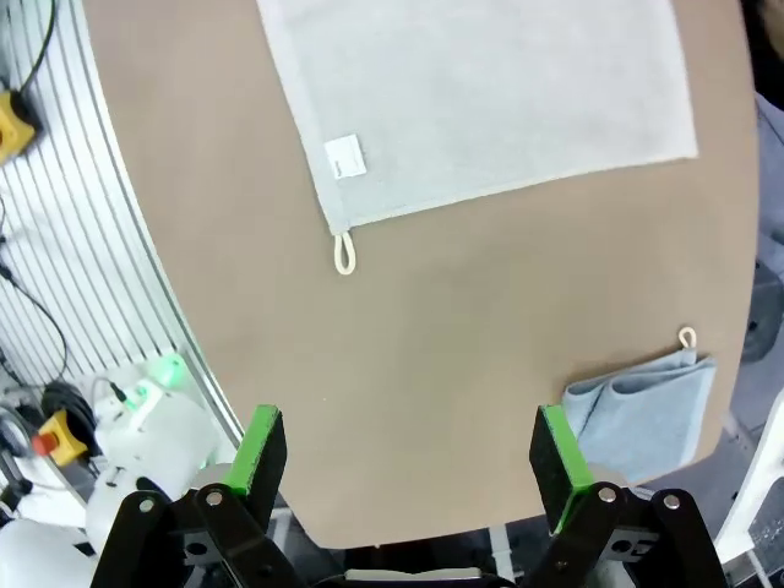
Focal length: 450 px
Judging by the image, how wide do you think the small white label at (344, 154) is?
Answer:
2.6 centimeters.
Tell me the distance from the viewpoint to the small white label at (344, 154).
Answer:
33.6 centimeters.
